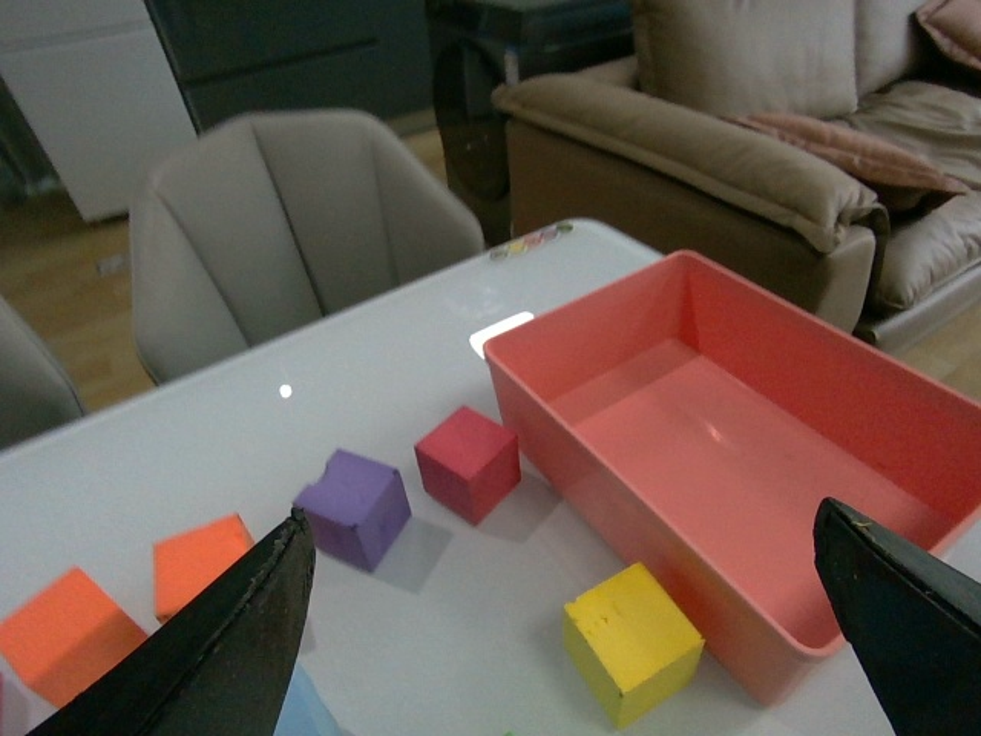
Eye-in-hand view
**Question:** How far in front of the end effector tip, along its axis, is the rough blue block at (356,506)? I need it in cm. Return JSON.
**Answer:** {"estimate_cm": 26.1}

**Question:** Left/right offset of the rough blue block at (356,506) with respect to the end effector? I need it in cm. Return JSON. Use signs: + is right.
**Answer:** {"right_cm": -10.6}

